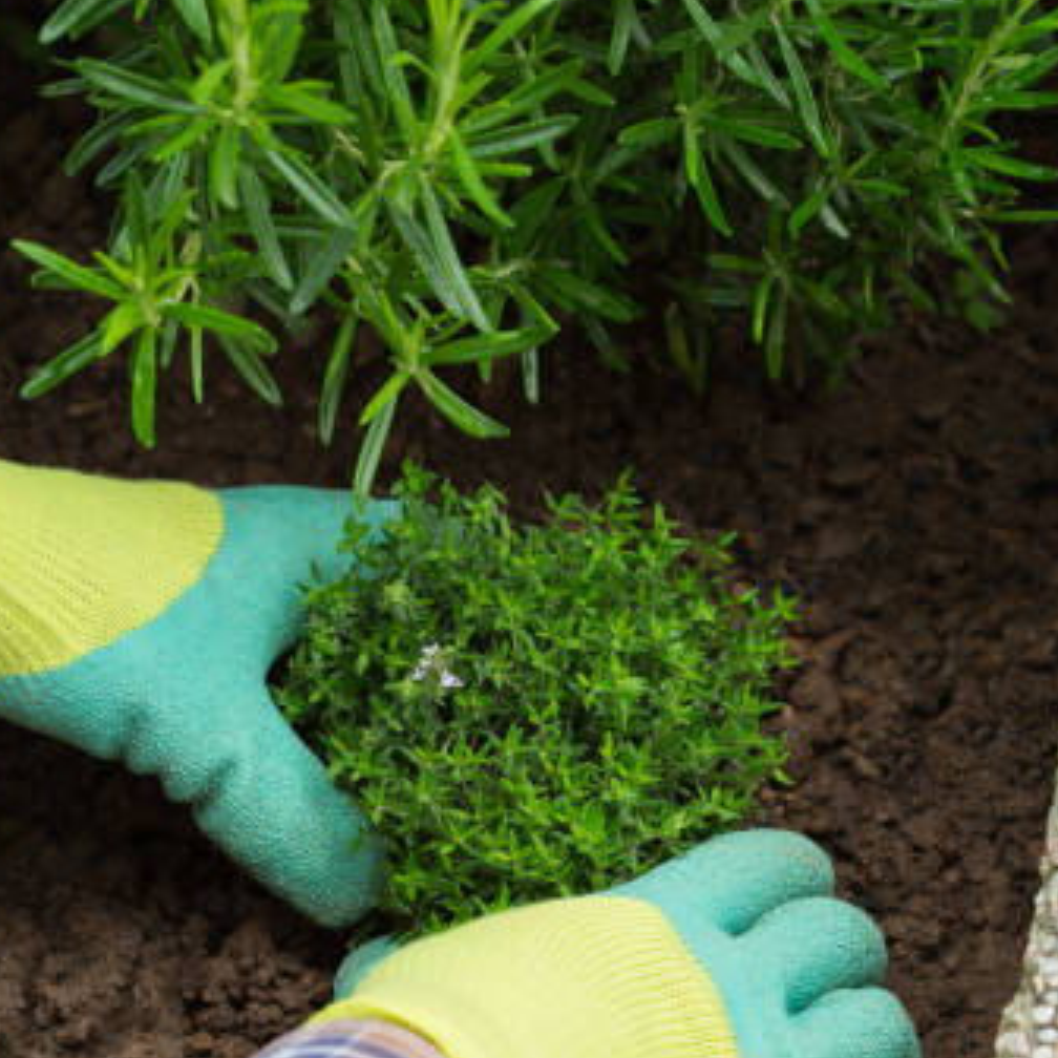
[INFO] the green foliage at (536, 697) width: 5.7 inches.
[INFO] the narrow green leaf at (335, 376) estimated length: 1.5 inches.
